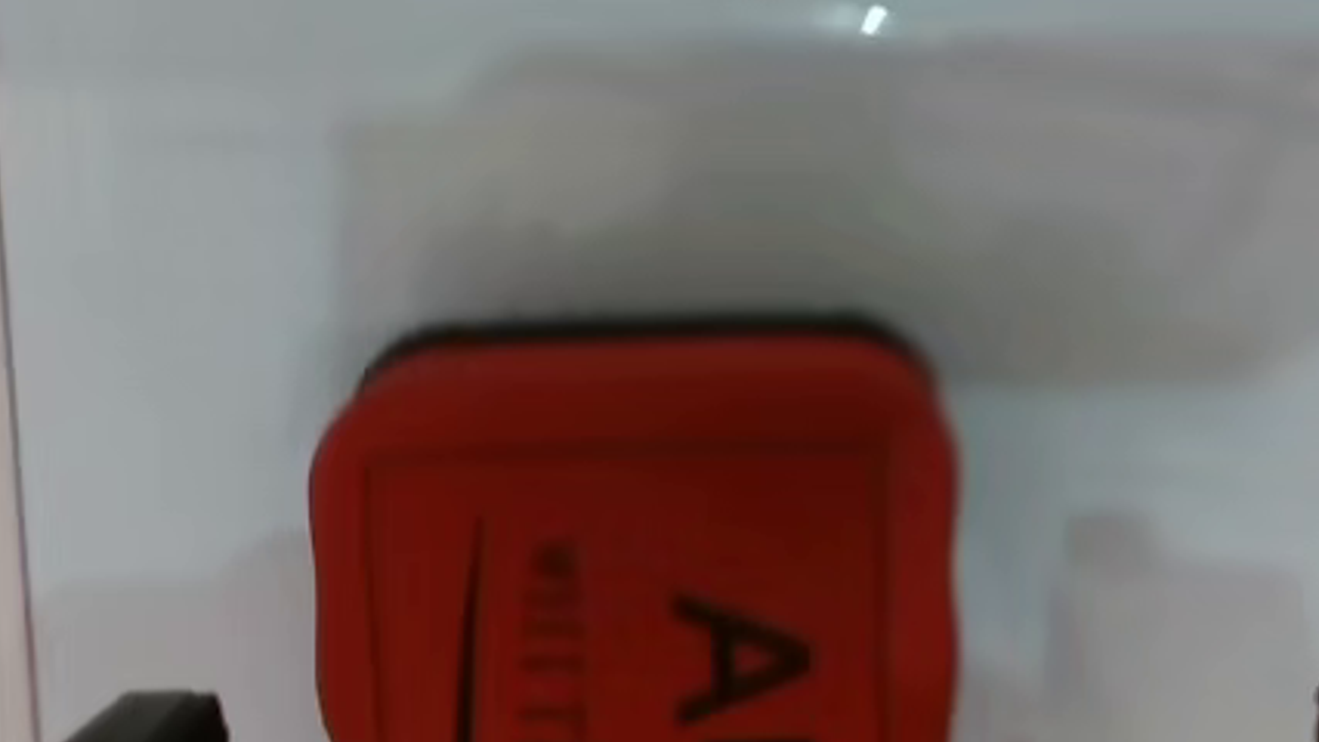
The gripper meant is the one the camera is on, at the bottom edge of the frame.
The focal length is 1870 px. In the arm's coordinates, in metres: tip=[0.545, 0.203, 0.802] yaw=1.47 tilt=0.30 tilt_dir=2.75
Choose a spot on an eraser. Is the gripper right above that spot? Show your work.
Eraser: at (653, 675)
Spot straight below the gripper: (735, 600)
Error right in the picture ≈ -0.007 m
Error up in the picture ≈ -0.006 m
Picture right, in the arm's axes = (cos(yaw), sin(yaw)) = (cos(1.47), sin(1.47)) = (0.101, 0.995)
Picture up, in the arm's axes = (-sin(yaw), cos(yaw)) = (-0.995, 0.101)
Move = error right × picture right + error up × picture up = -0.007 × (0.101, 0.995) + (-0.006) × (-0.995, 0.101) = (0.005, -0.008) m
New position = tip + move = (0.545, 0.203) + (0.005, -0.008) = (0.550, 0.195) m
Distance to move = √(0.005² + (-0.008)²) = 0.009 m
Lined up (within 0.02 m)? 0.009 < 0.02, so yes
